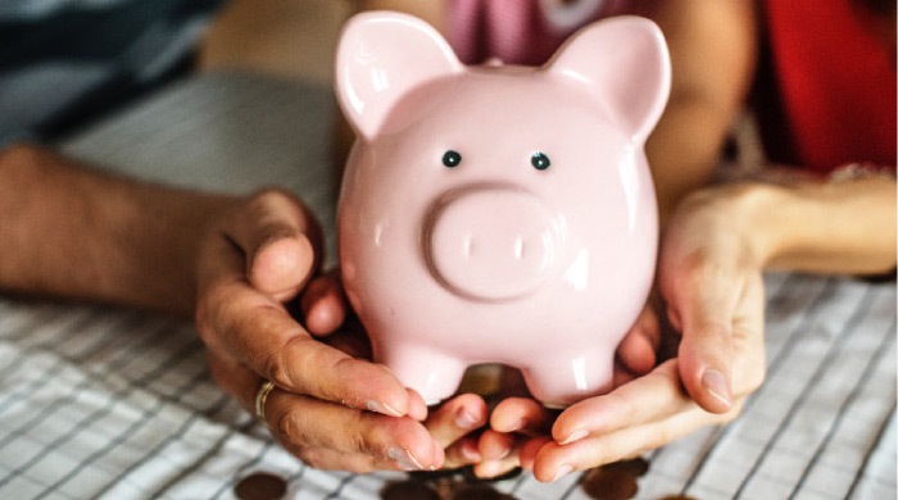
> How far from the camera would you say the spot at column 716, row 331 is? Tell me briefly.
Maybe 0.569 m.
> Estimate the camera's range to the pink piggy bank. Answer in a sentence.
It's roughly 0.525 m from the lens.
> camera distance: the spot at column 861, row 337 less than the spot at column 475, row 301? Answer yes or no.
No
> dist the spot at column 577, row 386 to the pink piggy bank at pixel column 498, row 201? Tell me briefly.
Roughly 0.089 m.
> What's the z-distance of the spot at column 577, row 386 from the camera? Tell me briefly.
Close to 0.564 m.
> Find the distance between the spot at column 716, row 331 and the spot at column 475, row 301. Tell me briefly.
Somewhere around 0.103 m.
